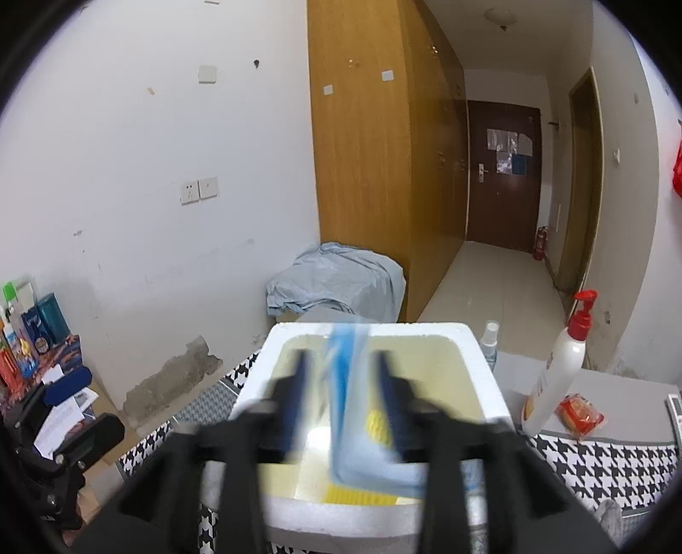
Seen from the camera, of the surface at x=560, y=350 and the small spray bottle near x=490, y=341 the further one is the small spray bottle near x=490, y=341.
In camera coordinates, the foam box near x=481, y=366 has a depth of 0.170 m.
The distance separating the small spray bottle near x=490, y=341 and the foam box near x=481, y=366 is roughly 0.124 m.
Along the camera's viewing axis, the white pump bottle near x=558, y=375 is 0.200 m out.
